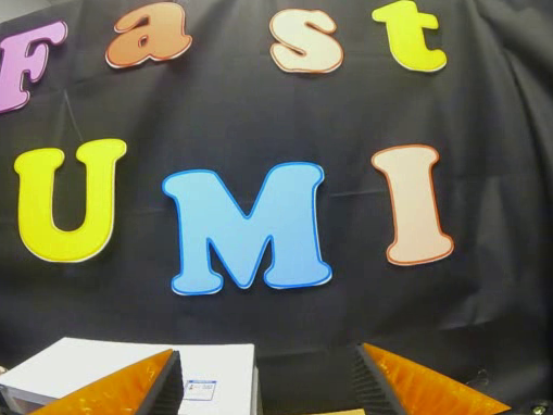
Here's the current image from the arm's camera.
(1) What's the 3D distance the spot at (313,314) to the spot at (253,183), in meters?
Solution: 0.340 meters
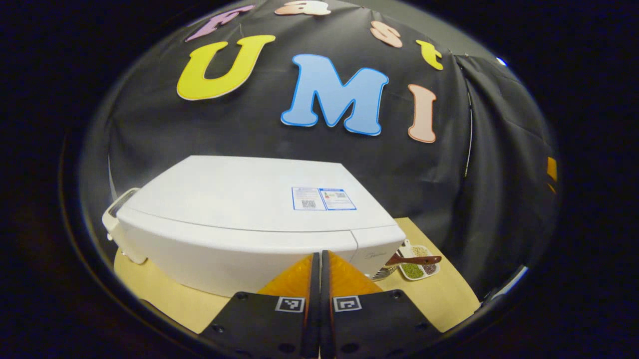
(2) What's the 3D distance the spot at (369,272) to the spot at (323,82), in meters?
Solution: 0.574 meters
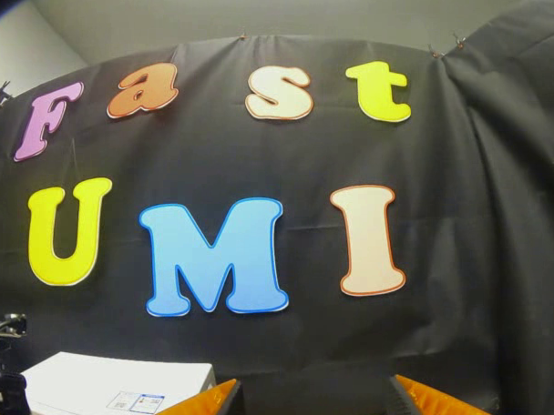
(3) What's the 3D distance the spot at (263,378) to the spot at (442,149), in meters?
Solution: 0.841 meters
